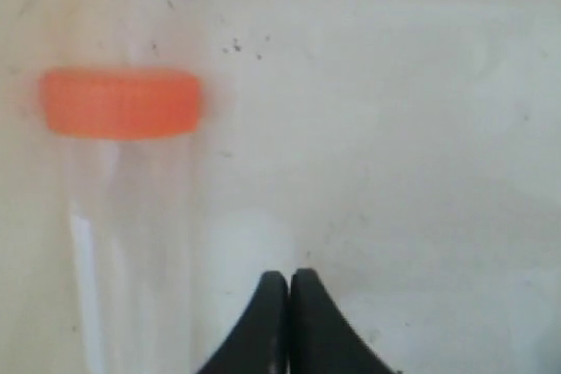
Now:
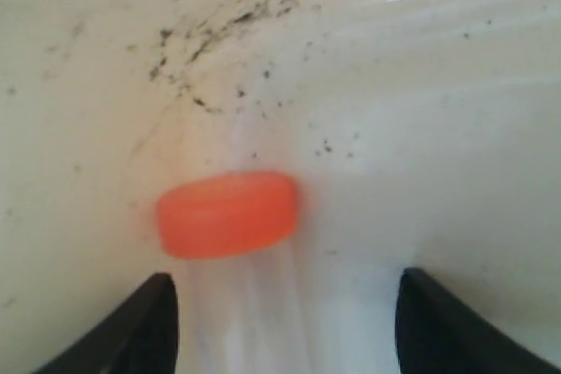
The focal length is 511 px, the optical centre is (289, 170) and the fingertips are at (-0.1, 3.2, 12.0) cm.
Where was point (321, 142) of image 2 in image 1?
[230, 40]
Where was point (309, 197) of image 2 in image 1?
[213, 96]
